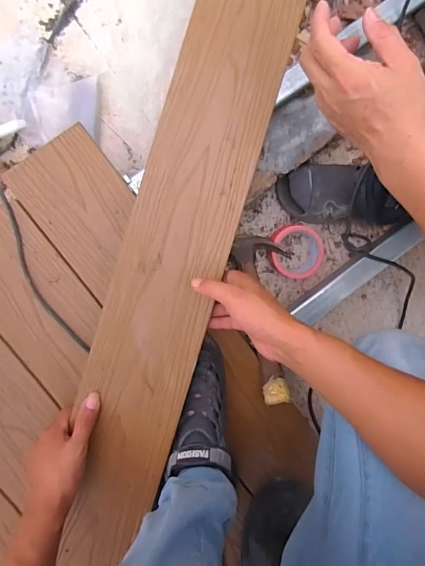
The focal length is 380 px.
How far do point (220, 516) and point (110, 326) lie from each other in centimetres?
26.0

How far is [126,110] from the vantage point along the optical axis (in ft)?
2.17

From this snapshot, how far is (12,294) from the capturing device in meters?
0.58

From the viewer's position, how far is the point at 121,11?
0.64 m

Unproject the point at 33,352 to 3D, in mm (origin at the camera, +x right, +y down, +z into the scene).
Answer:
(-264, 99, 593)

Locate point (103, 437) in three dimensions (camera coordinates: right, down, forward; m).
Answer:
(-0.143, 0.203, 0.540)

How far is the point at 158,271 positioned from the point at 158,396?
0.17 meters

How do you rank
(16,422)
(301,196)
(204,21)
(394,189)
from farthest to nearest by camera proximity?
(301,196) > (16,422) > (204,21) > (394,189)

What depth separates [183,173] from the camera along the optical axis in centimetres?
48.8

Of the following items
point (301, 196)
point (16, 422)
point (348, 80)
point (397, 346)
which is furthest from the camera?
point (301, 196)

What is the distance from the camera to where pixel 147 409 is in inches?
21.03

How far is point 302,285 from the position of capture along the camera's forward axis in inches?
29.08

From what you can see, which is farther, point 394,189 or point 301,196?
point 301,196

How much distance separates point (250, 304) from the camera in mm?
421

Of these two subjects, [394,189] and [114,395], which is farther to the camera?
[114,395]

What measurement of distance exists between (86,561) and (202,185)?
1.720 feet

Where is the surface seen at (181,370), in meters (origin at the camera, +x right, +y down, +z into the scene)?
(-0.040, 0.115, 0.526)

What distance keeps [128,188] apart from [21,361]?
303mm

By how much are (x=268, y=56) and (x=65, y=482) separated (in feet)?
1.90

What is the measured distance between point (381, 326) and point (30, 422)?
2.113 feet

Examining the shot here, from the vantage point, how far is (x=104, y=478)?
0.55 meters

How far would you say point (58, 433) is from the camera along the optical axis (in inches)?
20.44

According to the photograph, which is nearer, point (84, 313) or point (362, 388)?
point (362, 388)
